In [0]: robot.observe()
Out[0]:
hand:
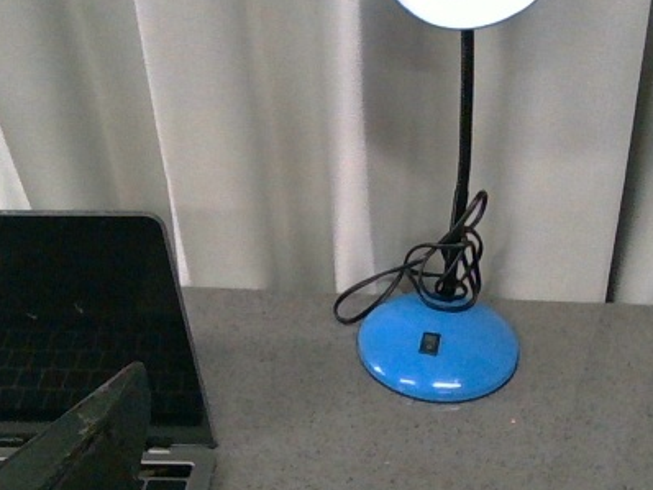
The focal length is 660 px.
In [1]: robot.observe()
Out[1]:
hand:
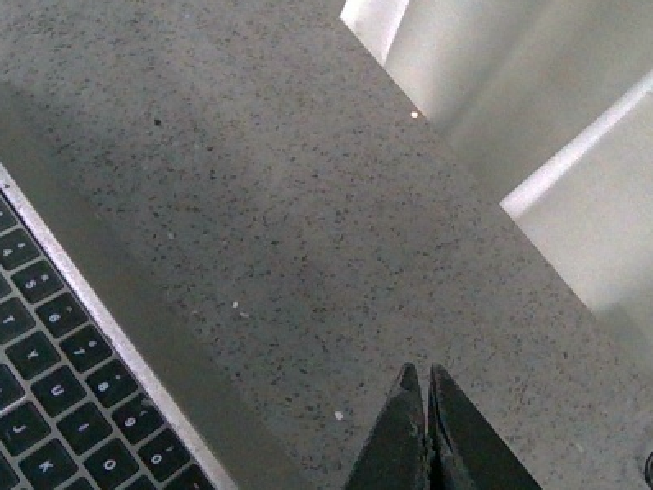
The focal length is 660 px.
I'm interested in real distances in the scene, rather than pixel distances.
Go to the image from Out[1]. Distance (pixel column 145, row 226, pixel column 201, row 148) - 0.06 meters
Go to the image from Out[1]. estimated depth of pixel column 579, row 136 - 0.35 meters
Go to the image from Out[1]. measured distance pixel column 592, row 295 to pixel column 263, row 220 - 0.20 meters
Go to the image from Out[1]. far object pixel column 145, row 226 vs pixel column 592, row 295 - pixel column 592, row 295
